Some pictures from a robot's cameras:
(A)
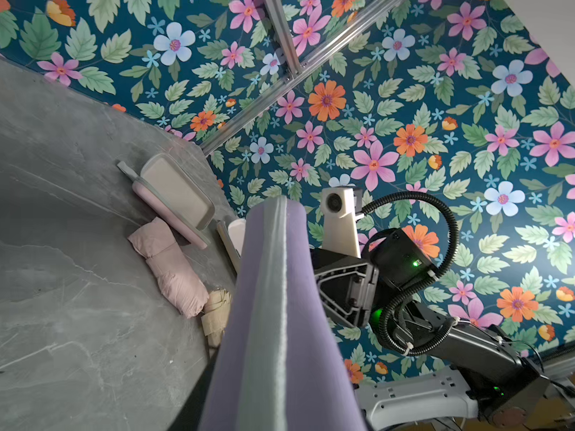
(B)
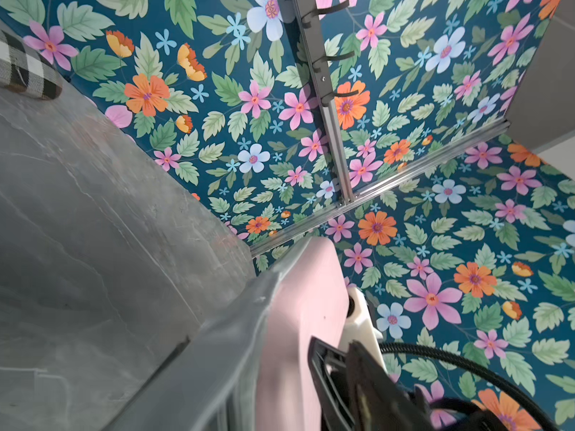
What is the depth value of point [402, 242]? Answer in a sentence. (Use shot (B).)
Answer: Relative to the camera, point [402, 242] sits at a depth of 79 cm.
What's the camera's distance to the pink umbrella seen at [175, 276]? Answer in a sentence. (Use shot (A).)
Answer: The distance between the camera and the pink umbrella seen at [175, 276] comes out to 37 cm.
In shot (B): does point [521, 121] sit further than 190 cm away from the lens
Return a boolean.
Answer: false
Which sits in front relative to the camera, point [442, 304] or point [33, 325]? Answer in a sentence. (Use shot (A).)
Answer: The nearer to the camera, of point [442, 304] and point [33, 325], is point [33, 325].
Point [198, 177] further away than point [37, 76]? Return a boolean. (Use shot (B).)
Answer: true
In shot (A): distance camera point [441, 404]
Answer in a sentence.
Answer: The camera is separated from point [441, 404] by 41 cm.
